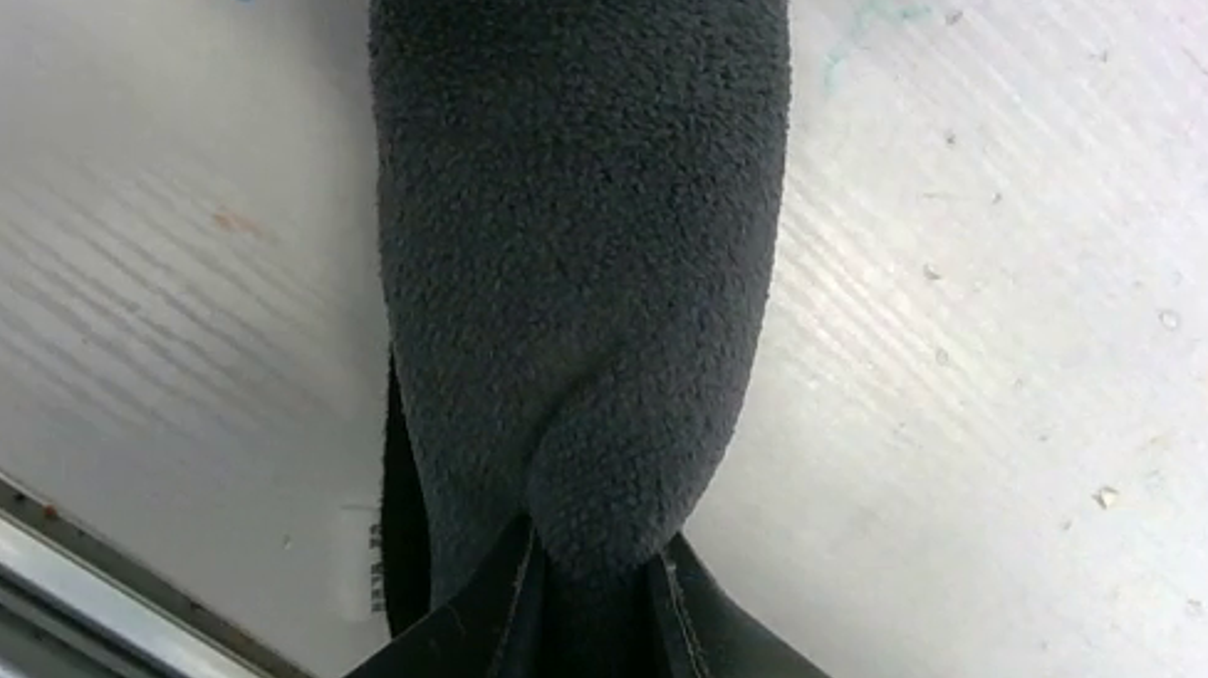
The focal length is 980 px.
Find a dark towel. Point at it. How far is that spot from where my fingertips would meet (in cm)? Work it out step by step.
Where the fingertips would meet: at (597, 543), depth ~ 14.9 cm
Dark towel: at (582, 33), depth ~ 12.7 cm
Ahead = object depth - fingertip depth = 12.7 - 14.9 = -2.2 cm
Right of the fingertips ~ -0.2 cm
Down from the fingertips ~ -6.9 cm
Straight-line distance = sqrt(ahead**2 + right**2 + down**2) = sqrt((-2.2)**2 + (-0.2)**2 + (-6.9)**2) = 7.2 cm
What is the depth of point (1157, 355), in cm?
18.5
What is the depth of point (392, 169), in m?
0.135
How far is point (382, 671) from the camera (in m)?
0.087
